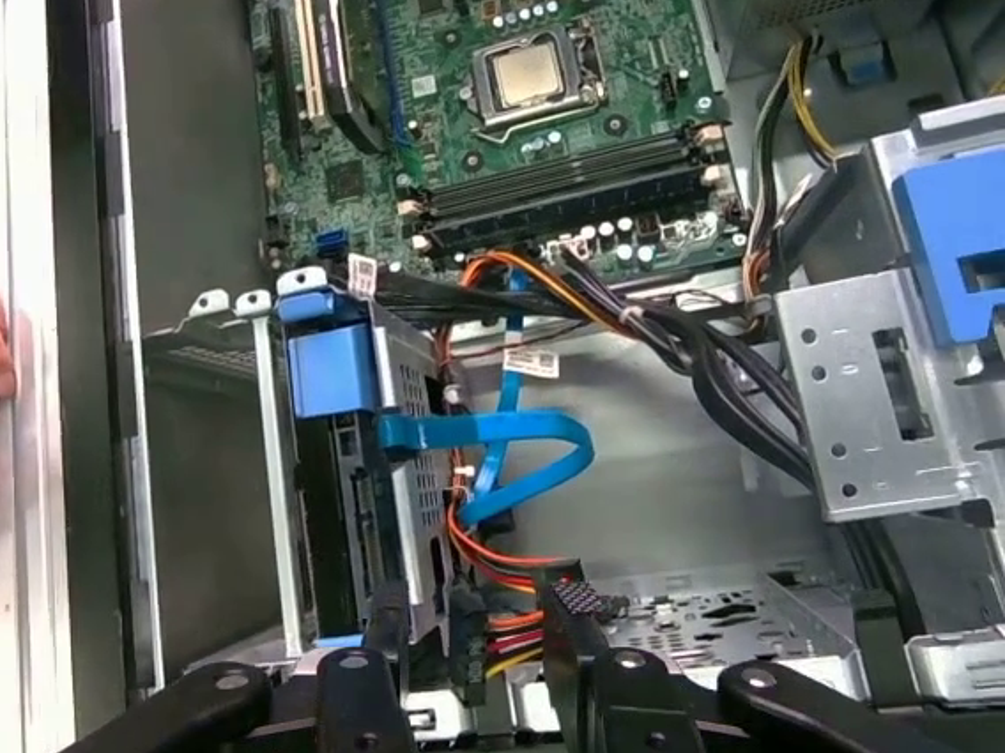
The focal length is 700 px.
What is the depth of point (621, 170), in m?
0.346
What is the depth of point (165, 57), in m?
0.307
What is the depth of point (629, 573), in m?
0.338
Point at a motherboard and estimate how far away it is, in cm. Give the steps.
Pixel: (483, 80)
Edge pixels: (259, 94), (713, 94)
Span in pixels = 713 - 259 = 454 px
Physical span ≈ 25.5 cm
Depth = focal length × physical span / span in pixels = 700 × 25.5 / 454 = 39.3 cm
